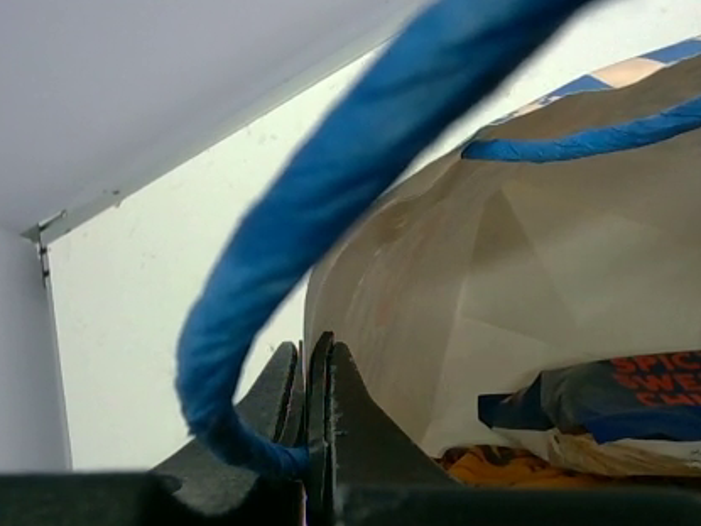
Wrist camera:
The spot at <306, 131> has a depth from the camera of 57.6 centimeters.
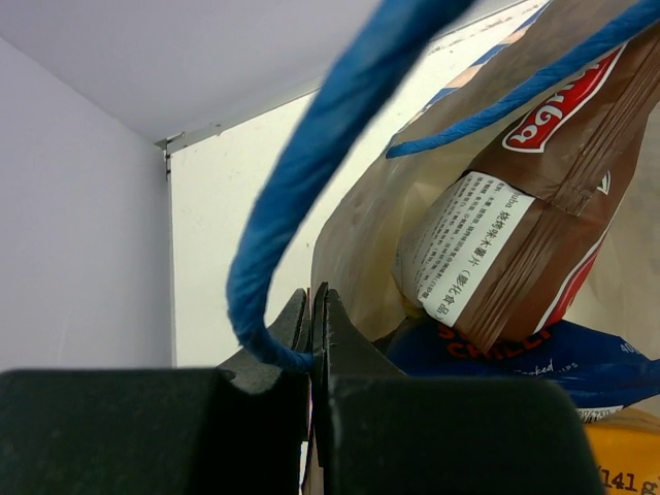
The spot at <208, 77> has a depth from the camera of 54.4 centimeters.
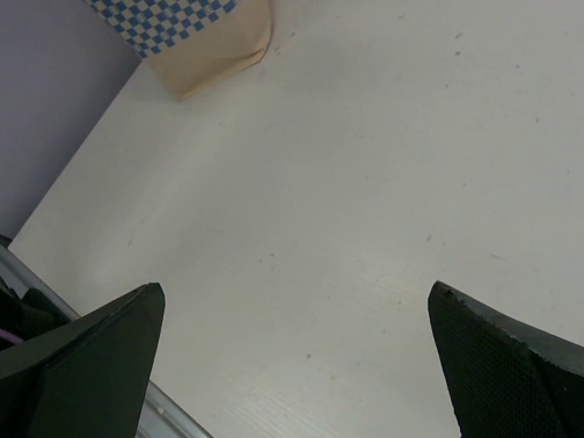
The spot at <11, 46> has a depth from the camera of 70.6 centimeters.
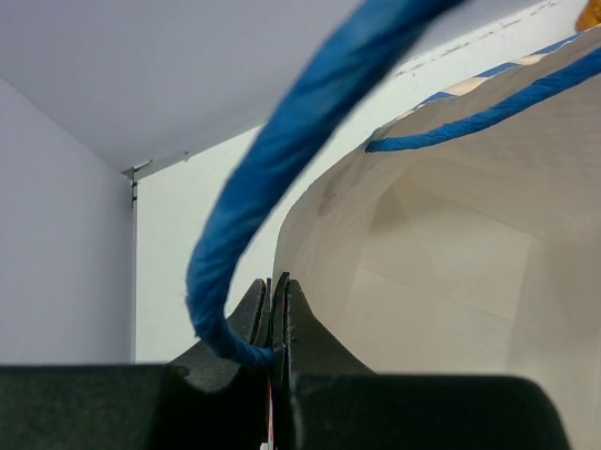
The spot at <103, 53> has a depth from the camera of 53.7 centimeters.
